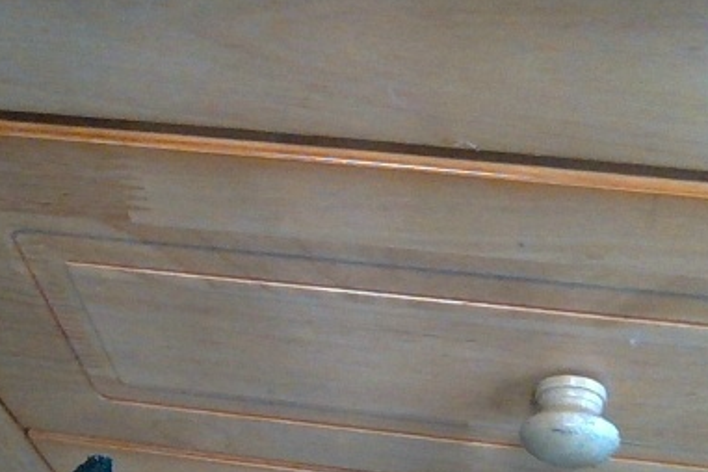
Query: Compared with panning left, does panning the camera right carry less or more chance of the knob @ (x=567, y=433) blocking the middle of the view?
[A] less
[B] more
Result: B
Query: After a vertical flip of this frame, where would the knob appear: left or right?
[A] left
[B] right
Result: B
